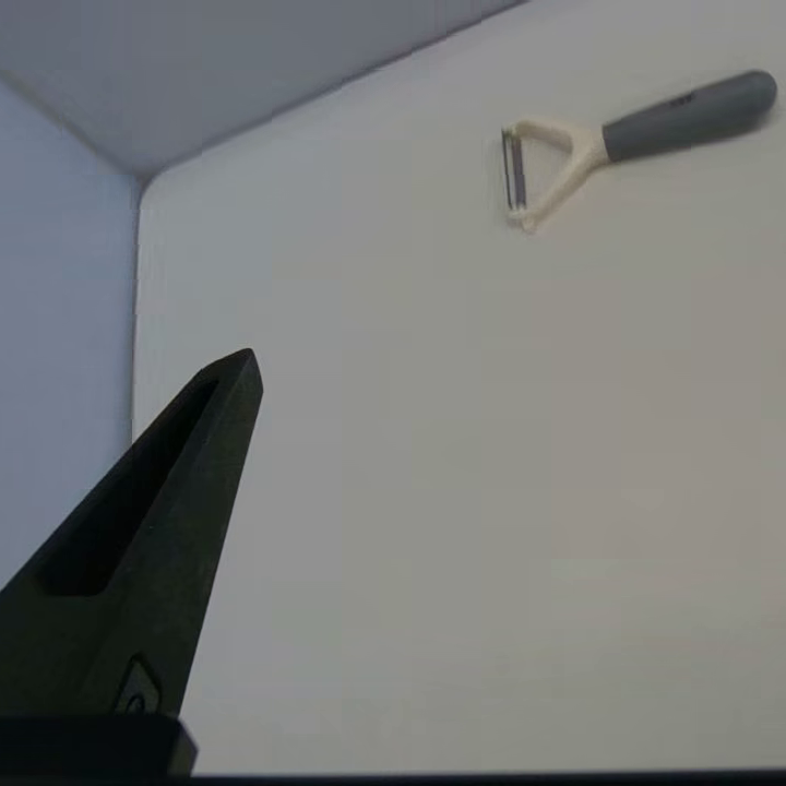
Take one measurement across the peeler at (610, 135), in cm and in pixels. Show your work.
True span: about 13.5 cm
Edges: (505, 185), (749, 71)
Span in the image = sqrt((749 - 505)^2 + (185 - 71)^2) = 269 px
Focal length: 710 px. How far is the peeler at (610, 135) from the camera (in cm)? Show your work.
Depth = focal length * true span / span in the image = 710 * 13.5 / 269 = 35.6 cm
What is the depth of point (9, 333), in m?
0.376
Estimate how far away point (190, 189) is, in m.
0.485
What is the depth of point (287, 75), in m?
0.460
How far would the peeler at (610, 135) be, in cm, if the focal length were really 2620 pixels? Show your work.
Depth = focal length * true span / span in the image = 2620 * 13.5 / 269 = 131.5 cm
